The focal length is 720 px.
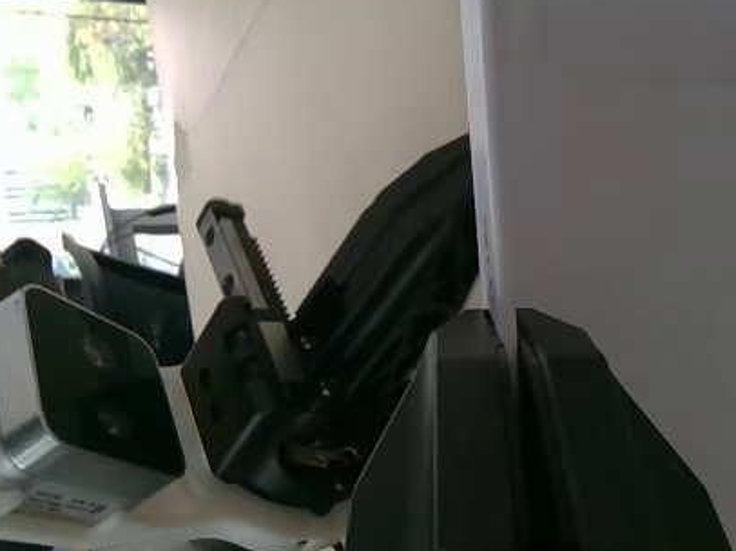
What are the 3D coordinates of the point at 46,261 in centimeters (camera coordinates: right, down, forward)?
(-7.5, -0.3, 17.6)

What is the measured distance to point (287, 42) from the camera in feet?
1.41

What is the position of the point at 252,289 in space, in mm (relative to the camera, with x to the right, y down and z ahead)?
(-27, 3, 177)

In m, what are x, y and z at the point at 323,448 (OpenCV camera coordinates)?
(-0.010, 0.040, 0.168)

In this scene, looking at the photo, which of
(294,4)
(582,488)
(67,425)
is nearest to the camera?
(582,488)

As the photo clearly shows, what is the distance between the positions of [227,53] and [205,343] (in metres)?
0.42

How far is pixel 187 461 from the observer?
0.541 ft

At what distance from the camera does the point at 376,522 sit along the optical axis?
0.06 metres

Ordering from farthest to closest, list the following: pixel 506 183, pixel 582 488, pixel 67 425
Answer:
pixel 67 425, pixel 506 183, pixel 582 488

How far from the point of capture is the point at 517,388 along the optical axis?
7.8cm

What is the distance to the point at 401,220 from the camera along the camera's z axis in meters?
0.14

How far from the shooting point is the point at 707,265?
99mm

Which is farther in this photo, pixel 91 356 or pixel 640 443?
pixel 91 356

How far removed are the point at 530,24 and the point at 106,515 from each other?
123 mm

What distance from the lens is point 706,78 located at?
0.10 meters

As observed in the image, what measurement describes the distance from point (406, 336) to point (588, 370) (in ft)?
0.28

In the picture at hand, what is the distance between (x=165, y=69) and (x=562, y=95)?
0.70m

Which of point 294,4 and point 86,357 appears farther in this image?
point 294,4

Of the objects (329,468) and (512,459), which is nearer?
(512,459)

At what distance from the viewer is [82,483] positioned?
0.14m

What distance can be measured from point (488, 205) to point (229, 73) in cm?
49.4

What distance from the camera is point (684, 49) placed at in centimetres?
10.0
